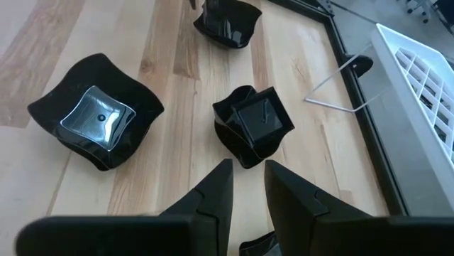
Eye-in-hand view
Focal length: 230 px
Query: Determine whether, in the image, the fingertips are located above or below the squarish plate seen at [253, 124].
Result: In the image, the fingertips are below the squarish plate seen at [253, 124].
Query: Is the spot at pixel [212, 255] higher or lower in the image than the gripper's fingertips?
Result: In the image, the spot at pixel [212, 255] appears lower than the gripper's fingertips.
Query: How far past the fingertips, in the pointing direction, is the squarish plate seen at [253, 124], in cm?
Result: Around 18.6 centimeters to go.
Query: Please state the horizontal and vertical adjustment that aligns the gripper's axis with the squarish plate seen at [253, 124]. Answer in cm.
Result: Move 2.3 centimeters to the right and 4.3 centimeters down.
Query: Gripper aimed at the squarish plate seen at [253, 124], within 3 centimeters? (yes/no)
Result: no
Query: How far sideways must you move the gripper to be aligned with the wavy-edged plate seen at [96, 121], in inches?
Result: Roughly 5.7 inches to the left.
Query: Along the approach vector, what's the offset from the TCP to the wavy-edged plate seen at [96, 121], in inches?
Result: Approx. 5.0 inches.
